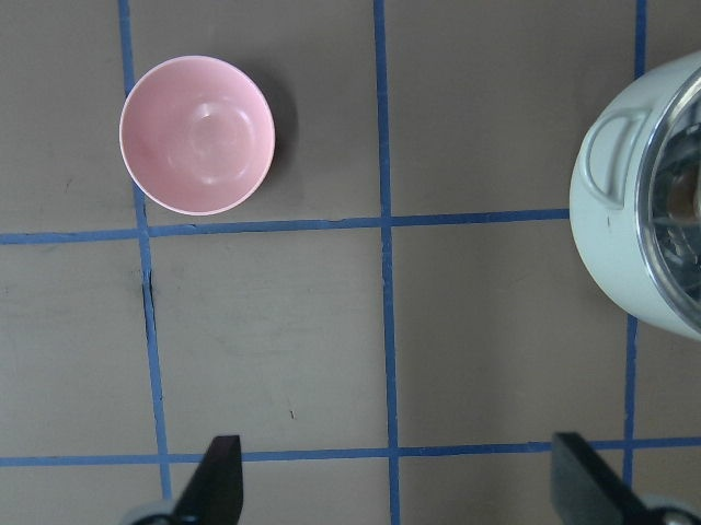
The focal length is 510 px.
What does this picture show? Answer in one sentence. It shows a view from above of a pink bowl and a partly visible white pot on a surface marked with blue lines, with dark gripper fingers at the bottom edge.
I need to know if the spot at pixel (266, 316) is closer than 30 centimetres to the camera. Write 1 for yes and 0 for no. 0
Tell me how far into the scene the spot at pixel (374, 181) sits, measured from the camera. [centimetres] Round it. Don't use digits. forty-nine centimetres
Quick one: depth of the spot at pixel (264, 76) in centimetres? Round it. Don't use digits. forty-eight centimetres
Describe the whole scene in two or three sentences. A flat, grayish-brown surface is marked with a grid of blue lines. An empty pink bowl sits at the upper left, and a white pot with a clear lid is partly visible at the right edge. Two dark gripper fingers reach in from the bottom of the view.
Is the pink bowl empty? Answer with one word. Yes
For this image, determine the depth of the pink empty bowl @ (197, 135). [centimetres] Round it. Don't use digits. forty-eight centimetres
